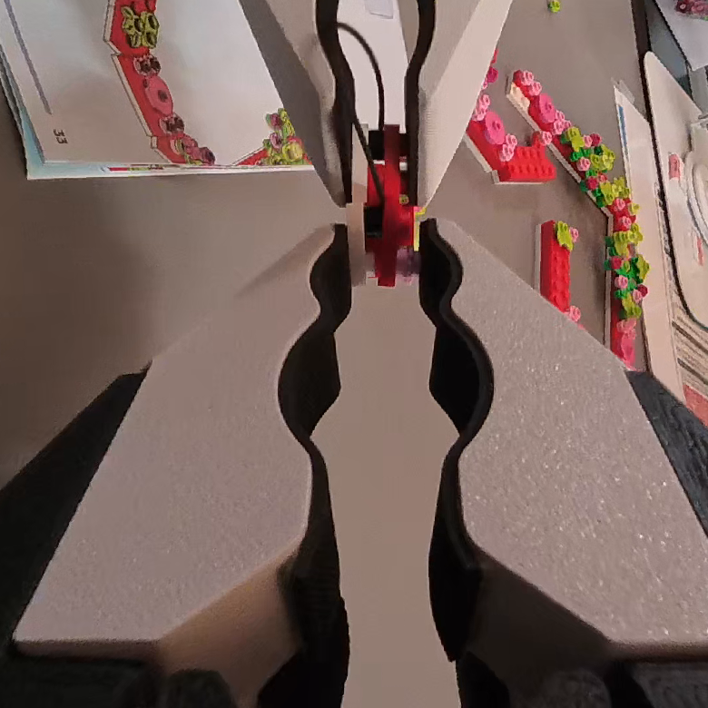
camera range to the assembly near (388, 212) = 13.7cm
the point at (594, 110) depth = 45.0cm
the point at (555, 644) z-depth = 6.8cm
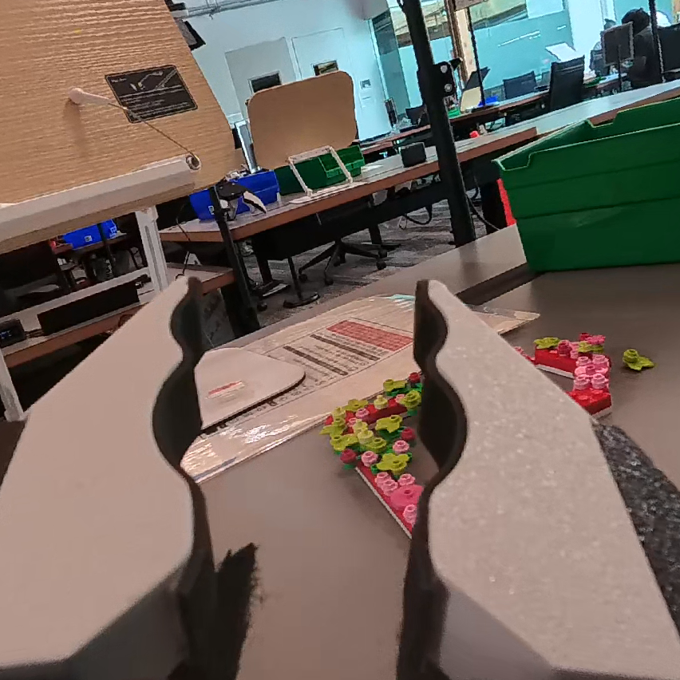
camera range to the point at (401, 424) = 32.6cm
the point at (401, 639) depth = 21.2cm
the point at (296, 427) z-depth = 39.2cm
